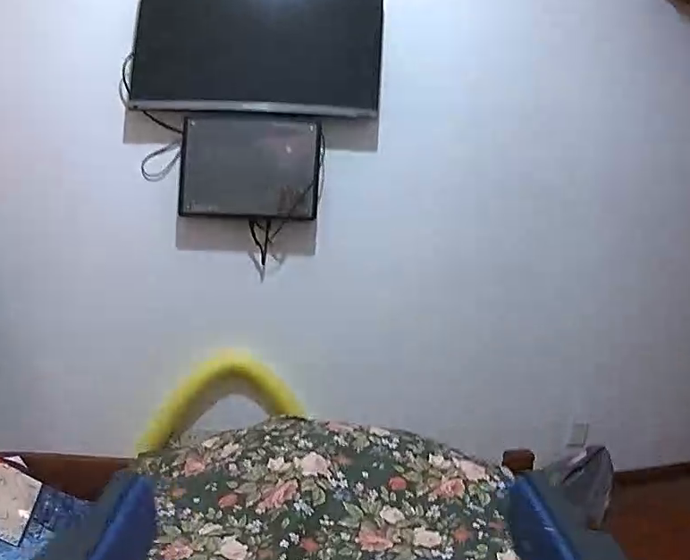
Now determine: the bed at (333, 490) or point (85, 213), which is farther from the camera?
point (85, 213)
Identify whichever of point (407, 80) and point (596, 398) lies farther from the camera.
point (596, 398)
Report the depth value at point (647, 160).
1.79 meters
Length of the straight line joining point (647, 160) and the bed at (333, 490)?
1.73 meters
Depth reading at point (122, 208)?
1.53 meters
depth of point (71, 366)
1.55 meters
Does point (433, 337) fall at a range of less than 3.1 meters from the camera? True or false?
true
